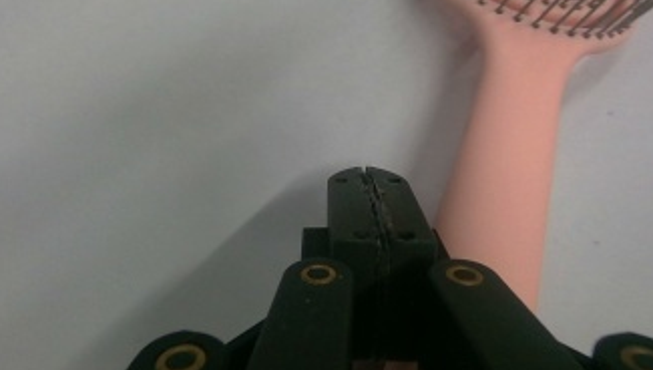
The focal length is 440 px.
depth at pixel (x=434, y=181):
114 mm.
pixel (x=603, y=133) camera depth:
130 mm.
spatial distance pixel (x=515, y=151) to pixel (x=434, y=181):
23 mm.
